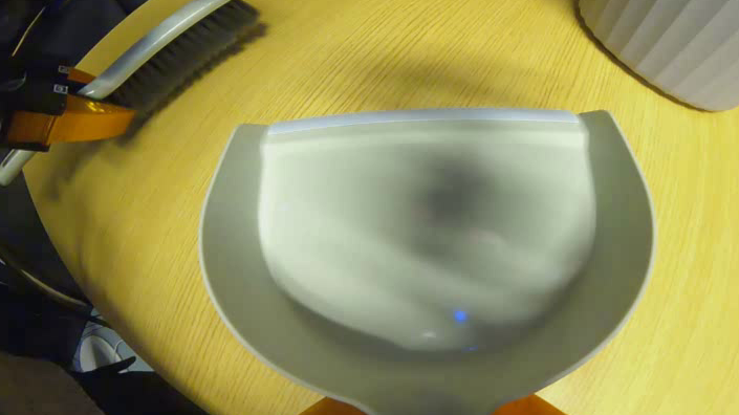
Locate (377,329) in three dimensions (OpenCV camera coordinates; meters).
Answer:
(0.002, 0.066, 0.152)

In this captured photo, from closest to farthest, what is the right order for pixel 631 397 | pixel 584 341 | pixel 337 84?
1. pixel 584 341
2. pixel 631 397
3. pixel 337 84

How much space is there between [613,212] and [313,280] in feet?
0.515

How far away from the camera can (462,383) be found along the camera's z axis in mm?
113

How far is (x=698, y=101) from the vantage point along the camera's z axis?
0.518ft

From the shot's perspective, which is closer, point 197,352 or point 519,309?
point 519,309

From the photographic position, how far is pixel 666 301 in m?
0.150

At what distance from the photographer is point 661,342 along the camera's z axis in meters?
0.140

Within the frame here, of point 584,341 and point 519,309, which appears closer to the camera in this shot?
point 584,341

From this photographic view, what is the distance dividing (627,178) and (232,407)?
289 mm

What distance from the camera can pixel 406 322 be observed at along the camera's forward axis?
151mm

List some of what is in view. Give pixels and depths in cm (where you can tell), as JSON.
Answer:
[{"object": "grey dustpan", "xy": [428, 230], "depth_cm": 16.7}, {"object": "desktop", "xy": [732, 261]}, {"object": "broom", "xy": [171, 46]}]

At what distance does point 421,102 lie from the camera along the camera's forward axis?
230 millimetres

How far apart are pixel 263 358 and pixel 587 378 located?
0.184m

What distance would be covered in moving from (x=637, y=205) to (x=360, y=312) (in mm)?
146

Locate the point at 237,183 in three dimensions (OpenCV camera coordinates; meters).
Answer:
(-0.073, -0.015, 0.174)

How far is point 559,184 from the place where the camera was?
0.514ft

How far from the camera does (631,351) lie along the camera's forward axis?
0.477ft
